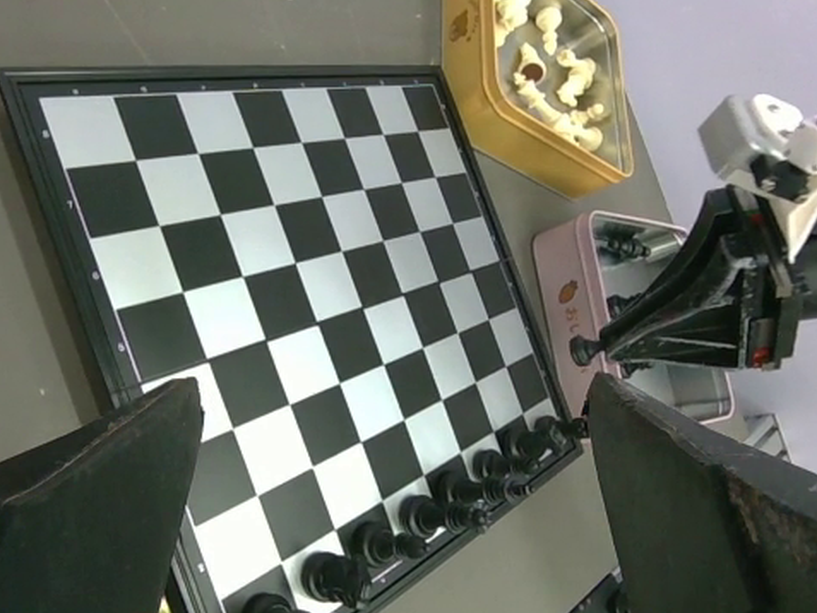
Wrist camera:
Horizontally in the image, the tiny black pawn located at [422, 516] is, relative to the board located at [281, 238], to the right.
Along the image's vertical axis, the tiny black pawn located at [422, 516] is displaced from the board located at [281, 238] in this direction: down.
